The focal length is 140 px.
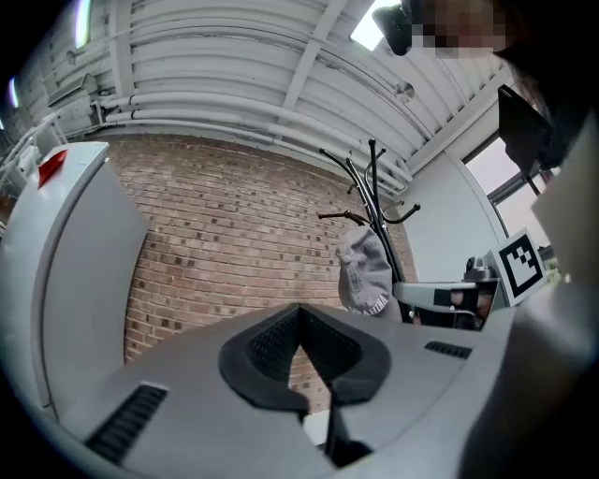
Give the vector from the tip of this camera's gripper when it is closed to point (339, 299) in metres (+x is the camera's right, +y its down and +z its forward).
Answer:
(0.279, 0.410, 0.847)

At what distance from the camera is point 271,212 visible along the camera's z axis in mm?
1025

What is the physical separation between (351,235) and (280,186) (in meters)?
0.999

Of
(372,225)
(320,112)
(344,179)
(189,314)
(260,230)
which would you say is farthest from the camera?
(344,179)

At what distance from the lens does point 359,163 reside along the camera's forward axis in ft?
4.614

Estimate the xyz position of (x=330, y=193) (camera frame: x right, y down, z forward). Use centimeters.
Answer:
(31.9, -44.6, 139.4)

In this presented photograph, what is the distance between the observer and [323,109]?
3.955 ft

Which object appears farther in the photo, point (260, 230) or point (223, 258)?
point (260, 230)

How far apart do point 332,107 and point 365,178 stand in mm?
1341

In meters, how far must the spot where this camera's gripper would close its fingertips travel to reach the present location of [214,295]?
0.785

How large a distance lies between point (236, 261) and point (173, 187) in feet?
2.392

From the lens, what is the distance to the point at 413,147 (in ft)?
4.845

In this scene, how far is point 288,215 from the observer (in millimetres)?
1075

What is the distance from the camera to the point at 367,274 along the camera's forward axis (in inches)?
10.75

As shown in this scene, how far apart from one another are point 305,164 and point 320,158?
17.4 centimetres

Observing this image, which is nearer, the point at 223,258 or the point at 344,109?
the point at 223,258

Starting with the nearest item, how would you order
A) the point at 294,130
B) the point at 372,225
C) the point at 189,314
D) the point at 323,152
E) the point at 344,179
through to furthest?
the point at 372,225 < the point at 323,152 < the point at 189,314 < the point at 294,130 < the point at 344,179

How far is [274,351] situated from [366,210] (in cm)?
45.9

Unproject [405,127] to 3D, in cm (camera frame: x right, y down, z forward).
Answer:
(133.4, -137.5, 125.8)

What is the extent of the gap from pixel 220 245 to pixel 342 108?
176.2cm

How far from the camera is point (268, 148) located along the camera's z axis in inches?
51.06

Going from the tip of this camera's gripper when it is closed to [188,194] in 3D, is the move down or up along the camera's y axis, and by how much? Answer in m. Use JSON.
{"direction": "up", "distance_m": 0.351}

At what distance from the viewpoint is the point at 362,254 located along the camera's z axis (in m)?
0.297

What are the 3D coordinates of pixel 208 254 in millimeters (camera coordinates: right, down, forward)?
(-538, 103, 742)

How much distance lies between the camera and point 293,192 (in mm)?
1193

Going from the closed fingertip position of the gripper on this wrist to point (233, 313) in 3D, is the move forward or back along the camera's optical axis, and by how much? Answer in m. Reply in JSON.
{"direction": "forward", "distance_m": 0.565}
